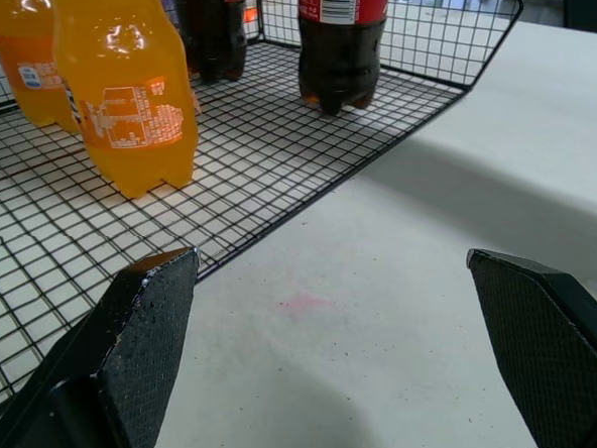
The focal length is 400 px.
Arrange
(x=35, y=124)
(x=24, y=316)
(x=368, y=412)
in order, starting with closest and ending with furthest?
(x=368, y=412)
(x=24, y=316)
(x=35, y=124)

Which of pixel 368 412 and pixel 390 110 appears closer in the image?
pixel 368 412

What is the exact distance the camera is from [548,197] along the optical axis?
23.1 centimetres

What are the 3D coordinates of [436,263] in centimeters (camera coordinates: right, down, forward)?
(6.7, 2.0, 19.4)

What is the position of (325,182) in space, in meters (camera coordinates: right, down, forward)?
(0.017, -0.027, 0.253)

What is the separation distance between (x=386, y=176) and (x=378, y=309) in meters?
0.108

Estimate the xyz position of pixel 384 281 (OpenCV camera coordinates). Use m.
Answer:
(0.040, 0.027, 0.186)

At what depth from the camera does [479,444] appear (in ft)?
0.422

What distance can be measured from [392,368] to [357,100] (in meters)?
0.225

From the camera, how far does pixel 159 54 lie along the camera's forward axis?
7.80 inches

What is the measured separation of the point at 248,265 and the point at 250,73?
0.278 meters

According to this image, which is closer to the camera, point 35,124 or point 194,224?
point 194,224

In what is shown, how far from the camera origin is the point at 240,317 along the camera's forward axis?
0.558ft

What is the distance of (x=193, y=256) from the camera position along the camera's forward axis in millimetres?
101

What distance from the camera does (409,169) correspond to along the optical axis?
26.0 cm

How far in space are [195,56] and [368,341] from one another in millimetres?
304

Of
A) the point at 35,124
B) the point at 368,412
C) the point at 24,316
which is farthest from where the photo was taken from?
the point at 35,124

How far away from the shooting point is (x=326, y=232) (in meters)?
0.212

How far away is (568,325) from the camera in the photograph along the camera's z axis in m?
0.065

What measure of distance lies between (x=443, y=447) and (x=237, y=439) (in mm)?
68

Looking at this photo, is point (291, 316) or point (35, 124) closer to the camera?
point (291, 316)

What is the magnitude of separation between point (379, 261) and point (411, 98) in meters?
0.211

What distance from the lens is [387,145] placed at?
0.285 meters
